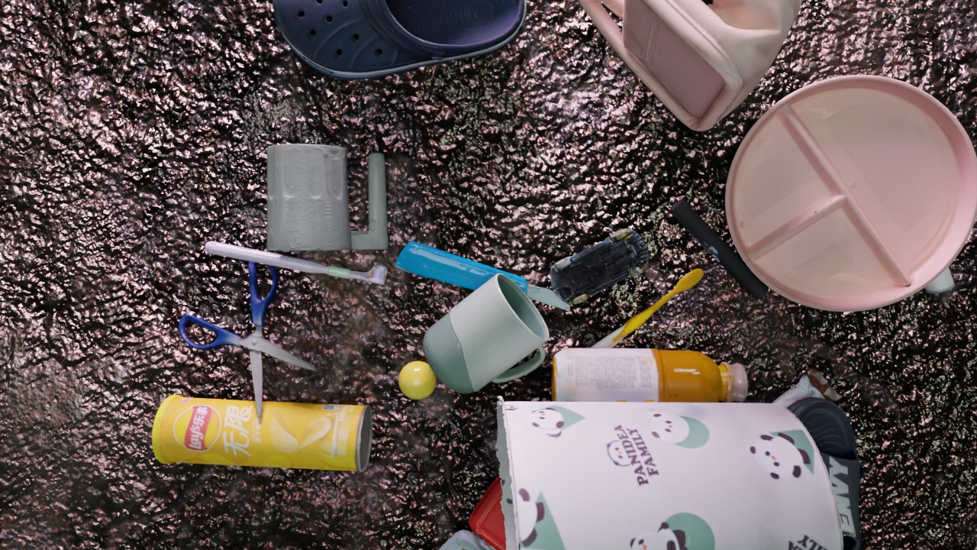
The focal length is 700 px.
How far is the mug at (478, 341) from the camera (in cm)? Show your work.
Edges: (438, 380), (533, 303)
True size across the line of sight ~ 12.4 cm
Size in pixels = sqrt((533 - 438)**2 + (380 - 303)**2) = 122 px
Depth = focal length * true size / size in pixels = 700 * 12.4 / 122 = 71.1 cm
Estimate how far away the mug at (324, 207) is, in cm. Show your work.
Edges: (267, 197), (386, 197)
True size across the line of sight ~ 12.1 cm
Size in pixels = 386 - 267 = 119 px
Depth = focal length * true size / size in pixels = 700 * 12.1 / 119 = 71.2 cm
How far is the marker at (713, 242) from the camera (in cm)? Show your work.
Edges: (674, 202), (763, 297)
True size across the line of sight ~ 13.4 cm
Size in pixels = sqrt((763 - 674)**2 + (297 - 202)**2) = 130 px
Depth = focal length * true size / size in pixels = 700 * 13.4 / 130 = 72.2 cm
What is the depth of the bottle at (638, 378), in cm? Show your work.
Edges: (553, 374), (747, 376)
True size across the line of sight ~ 19.4 cm
Size in pixels = sqrt((747 - 553)**2 + (376 - 374)**2) = 194 px
Depth = focal length * true size / size in pixels = 700 * 19.4 / 194 = 70.0 cm
